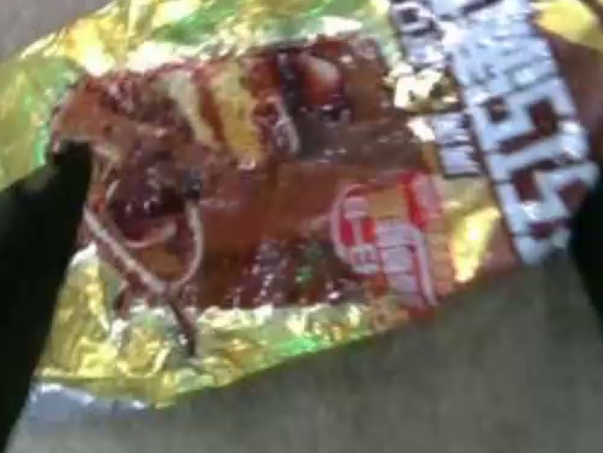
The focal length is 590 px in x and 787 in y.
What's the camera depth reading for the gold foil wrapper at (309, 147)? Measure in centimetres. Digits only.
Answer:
12.7
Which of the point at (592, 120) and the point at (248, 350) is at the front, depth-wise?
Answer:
point at (592, 120)
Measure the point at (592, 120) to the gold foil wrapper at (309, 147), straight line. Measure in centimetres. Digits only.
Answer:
5.4
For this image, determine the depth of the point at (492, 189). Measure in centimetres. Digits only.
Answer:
11.7
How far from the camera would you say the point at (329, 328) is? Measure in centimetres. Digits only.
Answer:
13.0
